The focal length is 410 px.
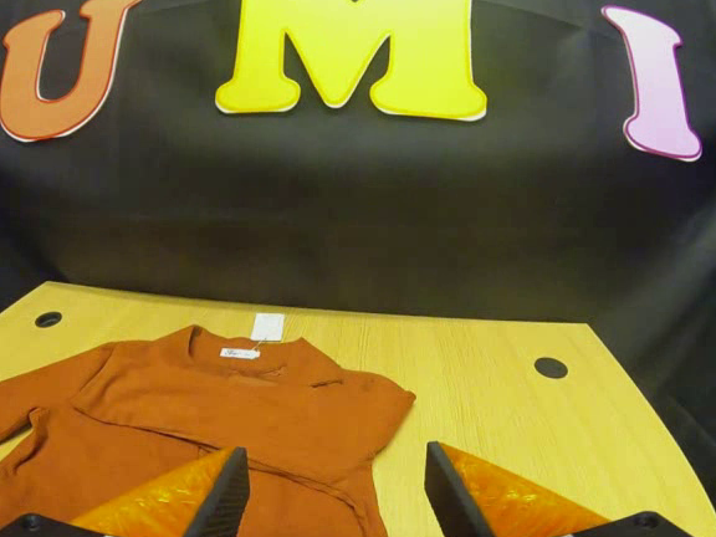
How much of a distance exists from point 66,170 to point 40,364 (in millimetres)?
346

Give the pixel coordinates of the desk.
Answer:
(612, 451)

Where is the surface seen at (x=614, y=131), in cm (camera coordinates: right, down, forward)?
(37.5, -23.1, 45.9)

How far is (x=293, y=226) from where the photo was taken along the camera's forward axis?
0.55 metres

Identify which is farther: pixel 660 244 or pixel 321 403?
pixel 660 244

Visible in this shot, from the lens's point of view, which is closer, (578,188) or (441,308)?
(578,188)

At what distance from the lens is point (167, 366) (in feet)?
1.48

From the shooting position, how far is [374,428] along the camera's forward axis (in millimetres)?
392

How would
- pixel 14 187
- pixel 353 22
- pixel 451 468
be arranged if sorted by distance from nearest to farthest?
pixel 451 468, pixel 353 22, pixel 14 187

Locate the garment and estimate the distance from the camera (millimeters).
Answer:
(289, 402), 423 millimeters

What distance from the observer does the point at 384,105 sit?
46.2 centimetres

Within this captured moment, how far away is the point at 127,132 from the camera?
477mm

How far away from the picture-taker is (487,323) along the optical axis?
25.51 inches

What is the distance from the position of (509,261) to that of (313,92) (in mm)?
392

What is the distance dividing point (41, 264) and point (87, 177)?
0.897 feet

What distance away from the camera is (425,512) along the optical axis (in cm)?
30.1

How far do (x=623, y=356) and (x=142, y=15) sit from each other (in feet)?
3.58

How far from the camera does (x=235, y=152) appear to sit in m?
0.49

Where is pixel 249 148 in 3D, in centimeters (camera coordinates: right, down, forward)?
(-14.1, -18.1, 49.0)
